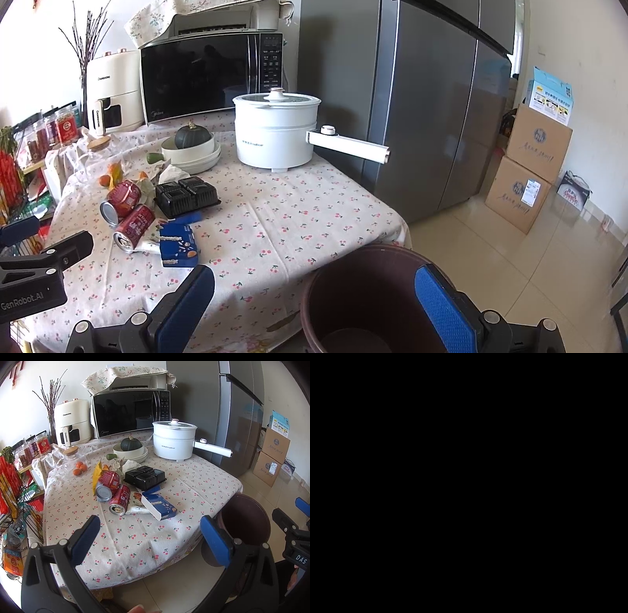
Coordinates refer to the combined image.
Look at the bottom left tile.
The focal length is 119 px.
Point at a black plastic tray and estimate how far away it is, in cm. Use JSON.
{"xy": [145, 477], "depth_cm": 36.9}
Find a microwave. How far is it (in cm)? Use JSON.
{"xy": [129, 413], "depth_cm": 56.6}
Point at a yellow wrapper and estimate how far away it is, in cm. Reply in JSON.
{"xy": [97, 475], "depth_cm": 34.6}
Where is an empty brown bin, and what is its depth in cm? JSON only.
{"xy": [246, 518], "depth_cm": 40.2}
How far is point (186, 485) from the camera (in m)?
0.420
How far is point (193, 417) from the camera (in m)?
0.690
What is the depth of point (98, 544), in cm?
25.0
